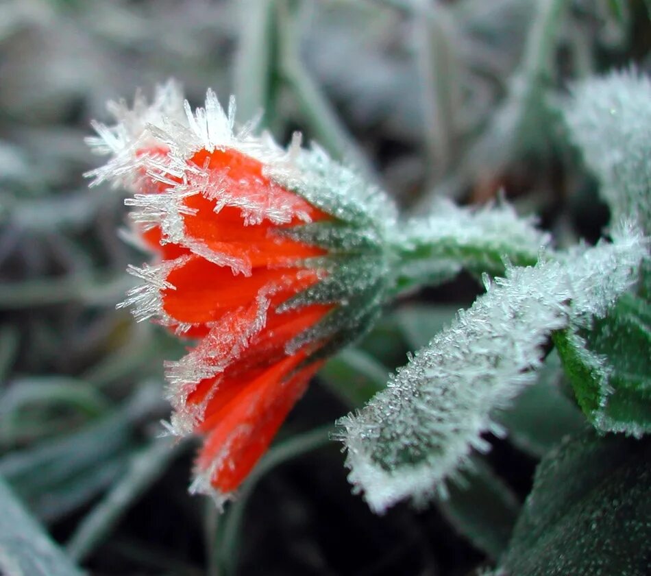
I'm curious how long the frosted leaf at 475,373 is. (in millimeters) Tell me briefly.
36 mm end to end.

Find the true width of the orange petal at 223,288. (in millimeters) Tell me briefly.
5 mm

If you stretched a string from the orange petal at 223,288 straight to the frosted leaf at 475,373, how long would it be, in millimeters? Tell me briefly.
roughly 30 mm

